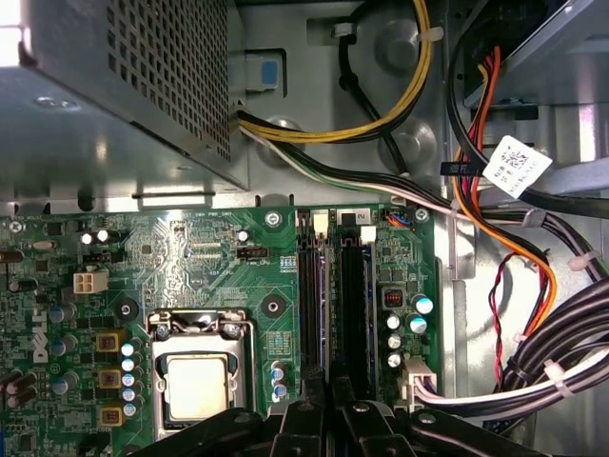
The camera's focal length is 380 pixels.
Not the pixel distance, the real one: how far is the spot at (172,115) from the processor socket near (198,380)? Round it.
13 centimetres
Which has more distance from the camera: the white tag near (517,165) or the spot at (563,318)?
The spot at (563,318)
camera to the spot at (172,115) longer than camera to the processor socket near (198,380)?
Nope
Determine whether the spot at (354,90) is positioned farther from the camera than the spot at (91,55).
Yep
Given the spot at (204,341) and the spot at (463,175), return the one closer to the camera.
The spot at (463,175)
